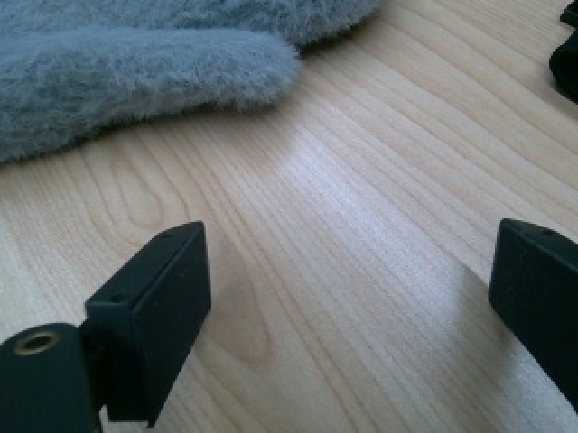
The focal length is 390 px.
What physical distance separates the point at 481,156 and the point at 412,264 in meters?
0.046

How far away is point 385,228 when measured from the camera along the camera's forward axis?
112mm

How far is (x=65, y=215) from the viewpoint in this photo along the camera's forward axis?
121mm

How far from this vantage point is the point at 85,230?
0.388ft

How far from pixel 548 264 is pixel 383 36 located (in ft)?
0.387

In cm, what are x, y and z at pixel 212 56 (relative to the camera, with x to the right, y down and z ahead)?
(-2.2, -4.7, 11.7)

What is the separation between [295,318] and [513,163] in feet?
0.278

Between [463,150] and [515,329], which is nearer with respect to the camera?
[515,329]

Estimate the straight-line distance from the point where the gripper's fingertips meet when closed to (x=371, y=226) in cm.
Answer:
0.8

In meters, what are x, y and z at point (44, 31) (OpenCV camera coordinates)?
(-0.074, -0.057, 0.124)

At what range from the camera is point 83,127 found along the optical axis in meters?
0.127

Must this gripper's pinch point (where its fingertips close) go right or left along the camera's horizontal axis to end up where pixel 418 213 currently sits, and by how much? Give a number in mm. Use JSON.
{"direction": "right", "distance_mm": 22}

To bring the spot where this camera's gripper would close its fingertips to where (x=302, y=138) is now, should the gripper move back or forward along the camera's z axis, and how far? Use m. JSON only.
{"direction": "forward", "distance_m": 0.019}

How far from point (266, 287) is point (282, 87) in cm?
6.2

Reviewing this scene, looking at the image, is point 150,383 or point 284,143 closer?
point 150,383

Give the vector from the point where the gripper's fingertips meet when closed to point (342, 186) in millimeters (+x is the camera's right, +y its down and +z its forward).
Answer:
(0, -16, 9)

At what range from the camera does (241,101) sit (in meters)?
0.123

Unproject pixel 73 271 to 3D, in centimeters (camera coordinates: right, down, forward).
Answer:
(-5.9, 1.5, 11.2)

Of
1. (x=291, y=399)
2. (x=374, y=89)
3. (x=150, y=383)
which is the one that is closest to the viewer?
(x=150, y=383)

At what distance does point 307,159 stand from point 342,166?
11 millimetres

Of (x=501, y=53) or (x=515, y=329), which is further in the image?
(x=501, y=53)

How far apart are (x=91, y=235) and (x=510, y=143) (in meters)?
0.134

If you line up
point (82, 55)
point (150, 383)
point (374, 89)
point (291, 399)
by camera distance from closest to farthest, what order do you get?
point (150, 383) → point (291, 399) → point (82, 55) → point (374, 89)

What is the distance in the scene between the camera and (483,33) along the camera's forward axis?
0.152 meters

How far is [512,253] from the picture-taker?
0.257 feet

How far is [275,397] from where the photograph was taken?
93mm

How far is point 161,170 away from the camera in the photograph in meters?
0.127
